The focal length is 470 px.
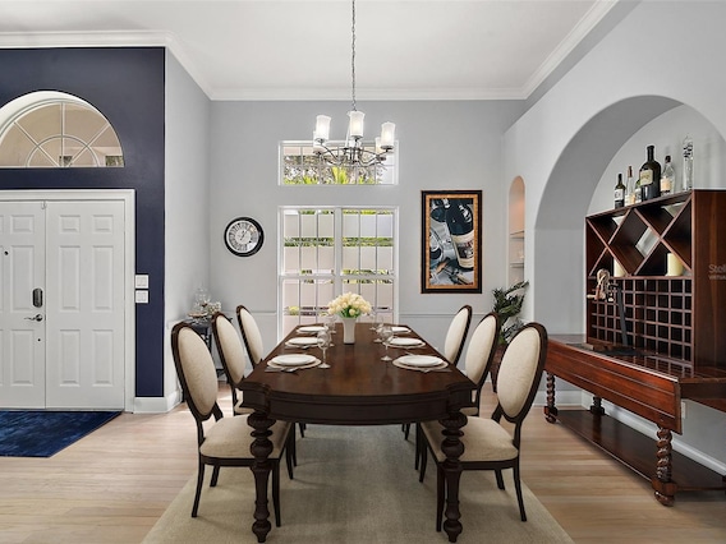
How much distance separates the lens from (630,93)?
3.12 meters

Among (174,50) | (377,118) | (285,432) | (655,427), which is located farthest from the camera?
(377,118)

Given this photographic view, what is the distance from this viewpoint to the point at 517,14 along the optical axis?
3.86 metres

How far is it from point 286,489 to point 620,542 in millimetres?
1720

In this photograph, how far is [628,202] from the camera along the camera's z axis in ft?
12.0

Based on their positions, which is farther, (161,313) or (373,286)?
(373,286)

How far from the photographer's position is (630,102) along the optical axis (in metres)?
3.27

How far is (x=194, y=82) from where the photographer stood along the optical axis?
16.3 ft

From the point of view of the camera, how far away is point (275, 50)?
14.6 ft

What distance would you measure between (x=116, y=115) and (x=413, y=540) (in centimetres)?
416

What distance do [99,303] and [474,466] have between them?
3.57 metres

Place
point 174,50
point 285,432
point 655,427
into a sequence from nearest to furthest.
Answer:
1. point 285,432
2. point 655,427
3. point 174,50

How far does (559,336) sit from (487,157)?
233 cm

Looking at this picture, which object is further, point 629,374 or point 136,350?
point 136,350

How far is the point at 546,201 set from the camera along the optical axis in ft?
14.5

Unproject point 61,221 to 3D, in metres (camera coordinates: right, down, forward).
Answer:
(-2.74, -0.46, 4.17)

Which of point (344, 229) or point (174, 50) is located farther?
point (344, 229)

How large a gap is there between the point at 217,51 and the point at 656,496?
4.91 metres

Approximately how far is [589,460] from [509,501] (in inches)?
39.2

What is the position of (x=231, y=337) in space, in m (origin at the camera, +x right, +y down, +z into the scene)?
(-0.87, 0.44, 3.07)

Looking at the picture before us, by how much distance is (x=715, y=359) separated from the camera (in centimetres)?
275

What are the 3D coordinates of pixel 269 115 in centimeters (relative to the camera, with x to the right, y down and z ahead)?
(-112, -186, 552)

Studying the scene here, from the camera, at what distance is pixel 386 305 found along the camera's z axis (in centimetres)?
564
